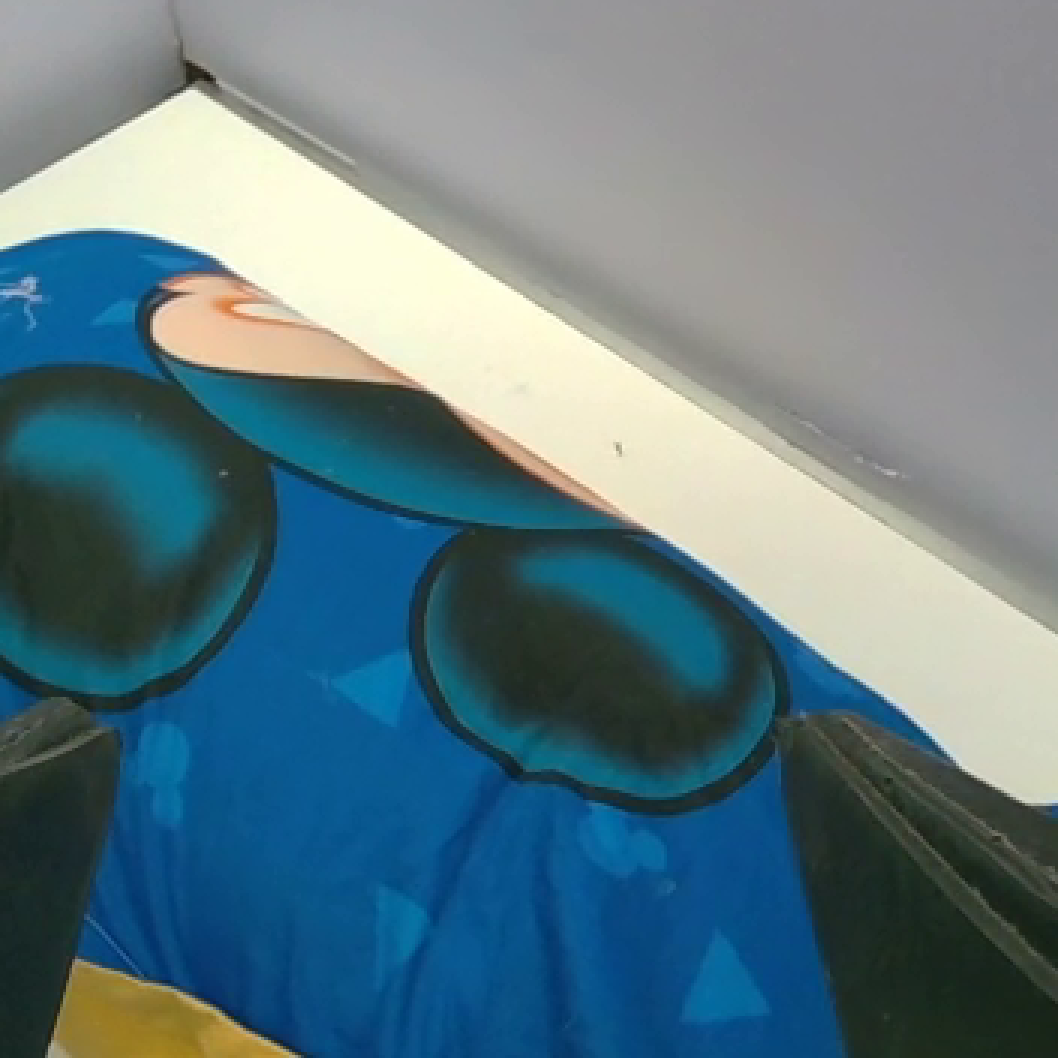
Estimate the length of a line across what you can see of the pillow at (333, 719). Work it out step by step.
True span ~ 28.0 cm
Edges: (139, 977), (531, 456)
Apparent span = sqrt((531 - 139)**2 + (977 - 456)**2) = 652 px
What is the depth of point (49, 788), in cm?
12.5
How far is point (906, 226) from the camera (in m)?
0.685
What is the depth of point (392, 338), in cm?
87.0
